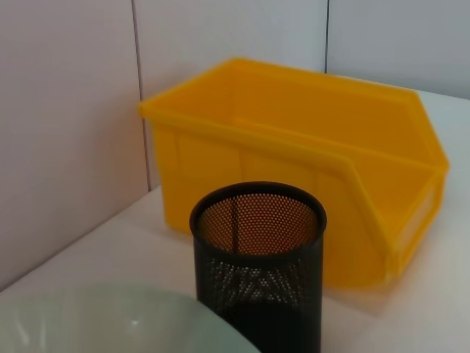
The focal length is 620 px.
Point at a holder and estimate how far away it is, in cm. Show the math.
Pixel: (259, 266)
Endpoints: (194, 263), (322, 269)
Apparent size = √((322 − 194)² + (269 − 263)²) = 128 px
Actual size ≈ 7.5 cm
Distance = focal length × actual size ÷ apparent size = 620 × 7.5 ÷ 128 = 36.3 cm
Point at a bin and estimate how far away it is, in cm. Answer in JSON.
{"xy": [298, 159], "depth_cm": 42.6}
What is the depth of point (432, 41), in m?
0.839
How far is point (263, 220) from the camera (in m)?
0.414
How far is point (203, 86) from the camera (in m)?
0.532
